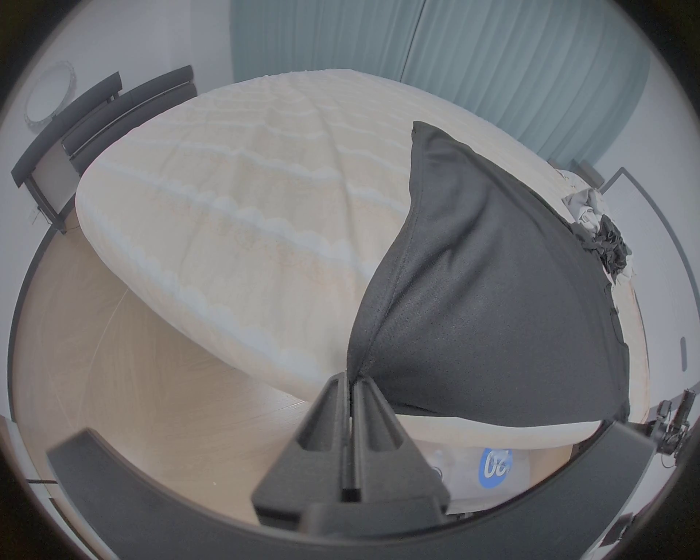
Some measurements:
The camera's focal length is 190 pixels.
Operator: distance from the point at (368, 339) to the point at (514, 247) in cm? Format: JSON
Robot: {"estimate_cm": 19.9}
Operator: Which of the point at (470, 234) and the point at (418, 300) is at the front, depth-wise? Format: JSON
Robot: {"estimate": "point at (418, 300)"}
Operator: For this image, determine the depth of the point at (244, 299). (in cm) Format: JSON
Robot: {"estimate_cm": 11.1}
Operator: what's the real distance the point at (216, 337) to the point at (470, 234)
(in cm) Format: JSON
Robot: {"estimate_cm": 22.9}
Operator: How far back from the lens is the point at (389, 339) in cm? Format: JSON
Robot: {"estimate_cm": 11.0}
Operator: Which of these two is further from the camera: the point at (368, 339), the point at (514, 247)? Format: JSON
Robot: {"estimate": "point at (514, 247)"}
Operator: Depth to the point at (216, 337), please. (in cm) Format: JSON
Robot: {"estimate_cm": 11.0}
